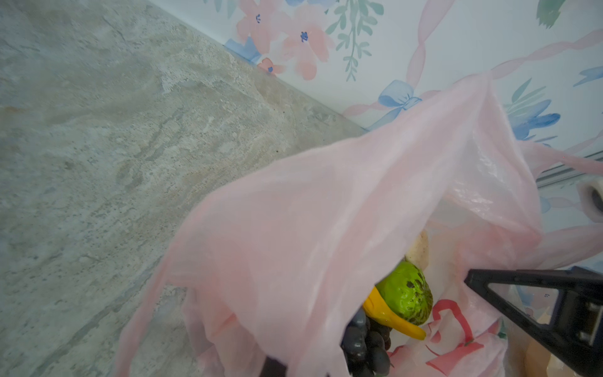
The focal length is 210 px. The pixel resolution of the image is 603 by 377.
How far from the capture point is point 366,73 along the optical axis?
0.359 m

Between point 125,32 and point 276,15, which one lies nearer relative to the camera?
point 125,32

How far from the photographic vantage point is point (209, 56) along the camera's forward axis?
10.85 inches

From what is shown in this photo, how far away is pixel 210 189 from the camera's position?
0.698 ft

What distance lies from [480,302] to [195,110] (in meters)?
0.337

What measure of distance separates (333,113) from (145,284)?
1.156 ft

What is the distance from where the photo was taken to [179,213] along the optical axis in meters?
0.190

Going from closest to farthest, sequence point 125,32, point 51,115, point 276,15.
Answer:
point 51,115
point 125,32
point 276,15

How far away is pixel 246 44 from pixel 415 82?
294mm

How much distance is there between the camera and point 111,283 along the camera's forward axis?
5.91 inches

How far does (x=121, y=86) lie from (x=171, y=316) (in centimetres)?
20.2

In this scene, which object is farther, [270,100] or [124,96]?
[270,100]

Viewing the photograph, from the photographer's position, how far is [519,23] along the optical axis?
11.77 inches

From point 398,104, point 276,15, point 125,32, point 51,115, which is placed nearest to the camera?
point 51,115

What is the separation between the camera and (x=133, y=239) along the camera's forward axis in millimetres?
166

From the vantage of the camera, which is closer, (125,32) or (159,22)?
(125,32)

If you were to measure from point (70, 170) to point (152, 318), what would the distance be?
122 mm

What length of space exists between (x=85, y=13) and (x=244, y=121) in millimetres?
175

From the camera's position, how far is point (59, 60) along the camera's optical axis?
18.2cm

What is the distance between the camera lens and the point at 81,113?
177 mm

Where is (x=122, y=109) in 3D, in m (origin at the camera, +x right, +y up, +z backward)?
(-0.162, 0.073, -0.195)

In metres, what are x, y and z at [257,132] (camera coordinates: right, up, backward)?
(-0.051, 0.073, -0.272)

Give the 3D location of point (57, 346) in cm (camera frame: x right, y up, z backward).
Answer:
(-14.5, -8.7, -12.7)
